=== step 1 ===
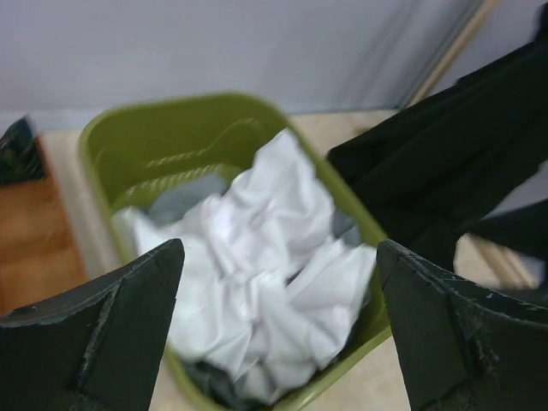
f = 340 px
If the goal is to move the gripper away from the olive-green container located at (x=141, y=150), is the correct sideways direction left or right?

Right

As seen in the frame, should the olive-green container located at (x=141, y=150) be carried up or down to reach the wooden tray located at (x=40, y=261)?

Down

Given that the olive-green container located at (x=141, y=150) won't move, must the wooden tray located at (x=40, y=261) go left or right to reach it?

Right

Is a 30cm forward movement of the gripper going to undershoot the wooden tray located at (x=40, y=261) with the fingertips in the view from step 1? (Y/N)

N

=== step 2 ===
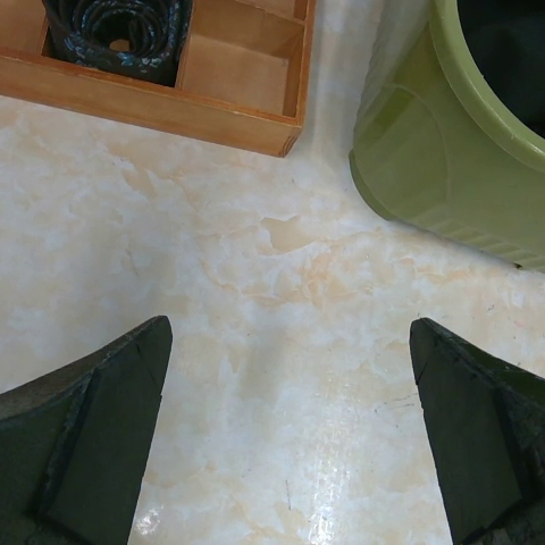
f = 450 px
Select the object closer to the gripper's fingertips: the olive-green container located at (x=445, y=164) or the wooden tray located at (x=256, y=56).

The olive-green container

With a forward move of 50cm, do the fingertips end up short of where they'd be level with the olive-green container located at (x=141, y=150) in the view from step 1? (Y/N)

N

